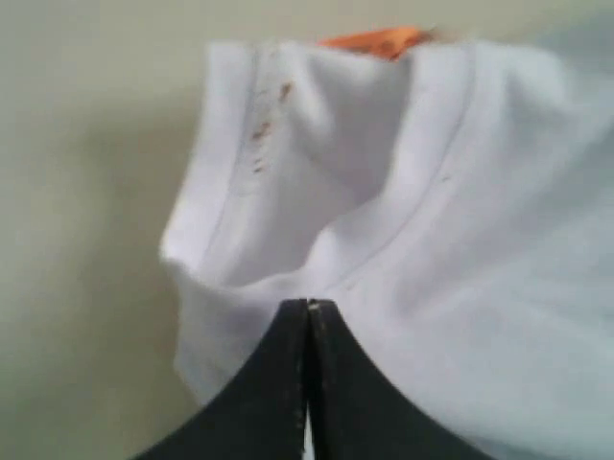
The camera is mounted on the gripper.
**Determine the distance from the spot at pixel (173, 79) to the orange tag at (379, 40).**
8.1 centimeters

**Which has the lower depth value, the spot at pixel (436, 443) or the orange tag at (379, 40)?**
the spot at pixel (436, 443)

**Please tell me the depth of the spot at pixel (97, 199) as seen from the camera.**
17.7 centimeters

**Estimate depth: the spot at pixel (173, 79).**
18.5 centimeters

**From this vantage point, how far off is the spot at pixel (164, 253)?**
16.4 centimeters

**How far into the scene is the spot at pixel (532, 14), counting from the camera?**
18.0 centimeters

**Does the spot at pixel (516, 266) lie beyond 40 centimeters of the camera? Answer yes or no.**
no

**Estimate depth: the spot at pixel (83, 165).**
18.0 centimeters

